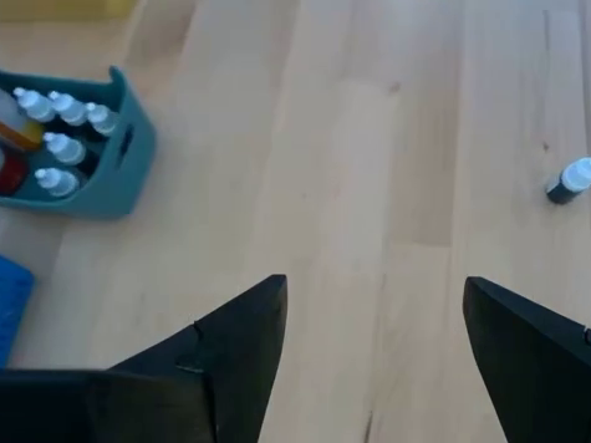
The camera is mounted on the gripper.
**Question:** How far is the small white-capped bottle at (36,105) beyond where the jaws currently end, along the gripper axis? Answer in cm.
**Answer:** approx. 19.8 cm

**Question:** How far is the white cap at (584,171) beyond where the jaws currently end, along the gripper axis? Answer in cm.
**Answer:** approx. 14.6 cm

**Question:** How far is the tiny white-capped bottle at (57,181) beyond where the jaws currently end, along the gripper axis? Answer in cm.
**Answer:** approx. 16.1 cm

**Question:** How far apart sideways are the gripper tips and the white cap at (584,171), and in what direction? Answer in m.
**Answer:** 0.141 m right

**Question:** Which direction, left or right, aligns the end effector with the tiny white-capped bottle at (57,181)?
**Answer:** left

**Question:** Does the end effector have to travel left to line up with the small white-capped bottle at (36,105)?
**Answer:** yes

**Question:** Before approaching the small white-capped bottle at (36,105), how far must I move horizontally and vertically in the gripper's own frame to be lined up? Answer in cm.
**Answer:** 22.4 cm left / 3.8 cm up

